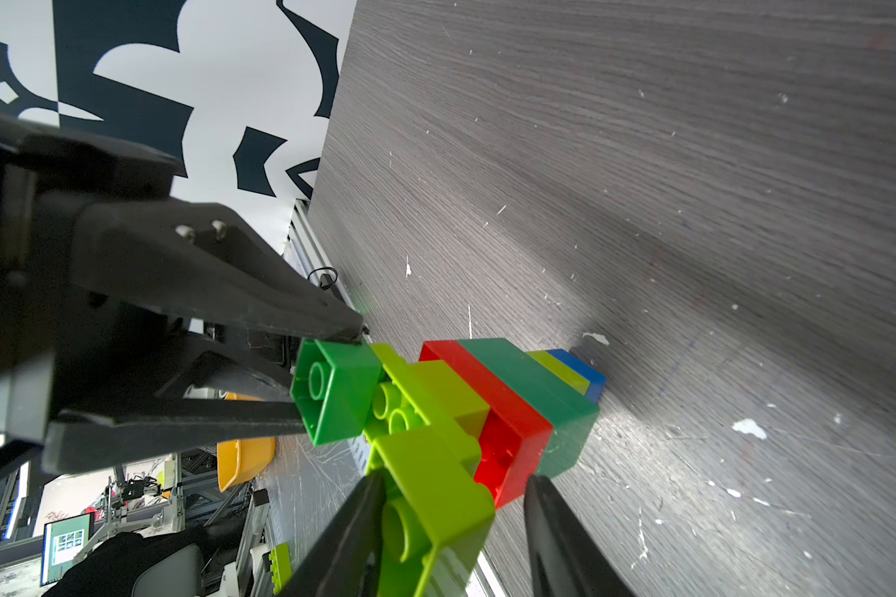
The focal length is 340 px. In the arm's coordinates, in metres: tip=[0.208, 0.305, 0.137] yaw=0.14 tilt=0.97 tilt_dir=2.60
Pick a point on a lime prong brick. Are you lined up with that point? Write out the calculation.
Lime prong brick: at (440, 490)
Where the gripper would land if lowered vertically: (472, 488)
Error right in the image ≈ 0.006 m, ignoring height (the point only appears left of the landing spot because of the viewpoint)
Error up in the image ≈ 0.005 m
Image right, in the arm's axes = (cos(yaw), sin(yaw)) = (cos(0.14), sin(0.14)) = (0.990, 0.140)
Image up, in the arm's axes = (-sin(yaw), cos(yaw)) = (-0.140, 0.990)
Move = error right × image right + error up × image up = 0.006 × (0.990, 0.140) + 0.005 × (-0.140, 0.990) = (0.005, 0.006) m
Target = tip + move = (0.208, 0.305) + (0.005, 0.006) = (0.213, 0.311) m
Length of the move = √(0.005² + 0.006²) = 0.008 m
Lined up (within 0.02 m)? 0.008 < 0.02, so yes
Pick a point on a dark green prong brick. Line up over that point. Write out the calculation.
Dark green prong brick: at (338, 398)
Where the gripper would land if lowered vertically: (472, 488)
Error right in the image ≈ -0.045 m
Error up in the image ≈ 0.020 m
Image right, in the arm's axes = (cos(yaw), sin(yaw)) = (cos(0.14), sin(0.14)) = (0.990, 0.140)
Image up, in the arm's axes = (-sin(yaw), cos(yaw)) = (-0.140, 0.990)
Move = error right × image right + error up × image up = -0.045 × (0.990, 0.140) + 0.020 × (-0.140, 0.990) = (-0.047, 0.014) m
Target = tip + move = (0.208, 0.305) + (-0.047, 0.014) = (0.161, 0.319) m
Length of the move = √((-0.047)² + 0.014²) = 0.049 m
Lined up before moving (within 0.02 m)? 0.049 ≥ 0.02, so no
